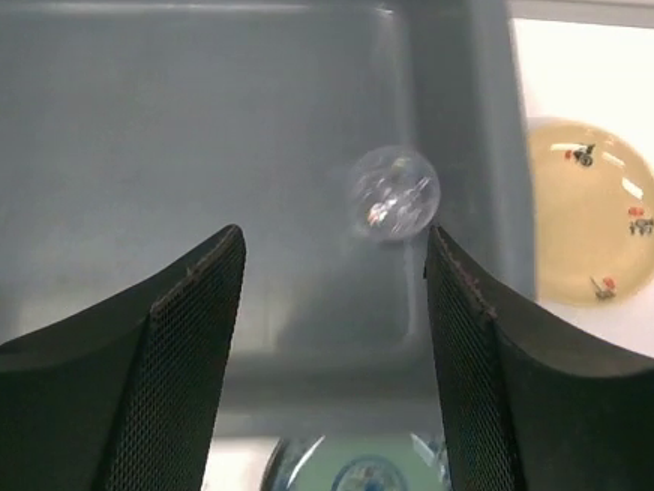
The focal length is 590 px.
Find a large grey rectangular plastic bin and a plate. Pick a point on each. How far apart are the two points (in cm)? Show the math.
Large grey rectangular plastic bin: pixel (147, 48), depth ≈ 49.4 cm
Plate: pixel (603, 225), depth ≈ 48.1 cm
Gap across the image ≈ 40.6 cm
Depth gap = 49.4 - 48.1 = 1.3 cm
Straight-line distance = sqrt(gap across the image^2 + depth gap^2) = sqrt(40.6^2 + 1.3^2) = 40.6 cm
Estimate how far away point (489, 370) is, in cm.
7.3
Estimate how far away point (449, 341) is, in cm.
10.5
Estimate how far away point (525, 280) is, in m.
0.319
